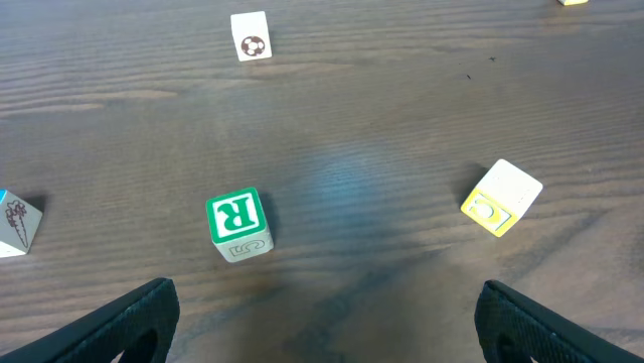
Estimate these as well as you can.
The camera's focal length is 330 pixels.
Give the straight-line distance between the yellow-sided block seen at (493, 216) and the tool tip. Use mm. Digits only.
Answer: 147
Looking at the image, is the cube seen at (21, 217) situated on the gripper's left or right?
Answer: left
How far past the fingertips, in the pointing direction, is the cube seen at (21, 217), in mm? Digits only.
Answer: 101
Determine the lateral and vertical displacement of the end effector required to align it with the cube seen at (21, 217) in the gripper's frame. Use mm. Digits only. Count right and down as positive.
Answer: (-190, 37)
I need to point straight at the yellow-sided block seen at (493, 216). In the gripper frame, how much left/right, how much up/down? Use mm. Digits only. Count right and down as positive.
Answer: (104, 34)
